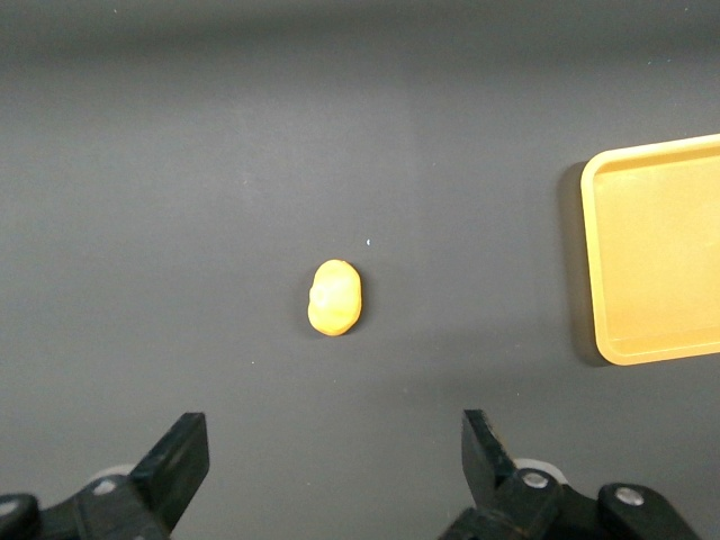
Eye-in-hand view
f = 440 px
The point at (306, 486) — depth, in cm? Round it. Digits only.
59
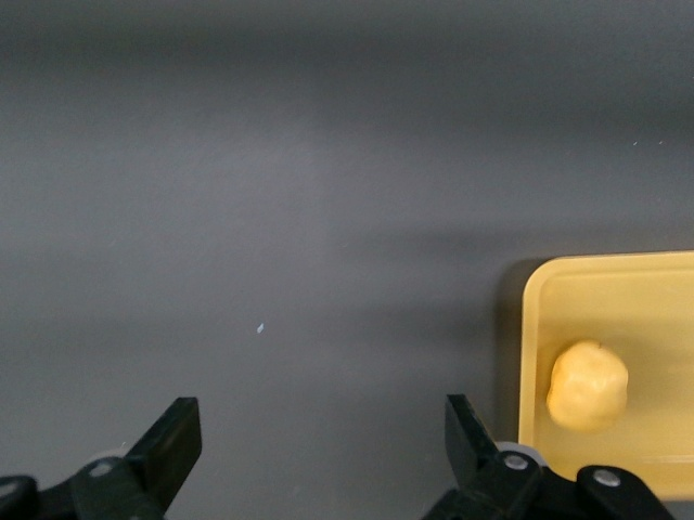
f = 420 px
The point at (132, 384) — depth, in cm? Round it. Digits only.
46
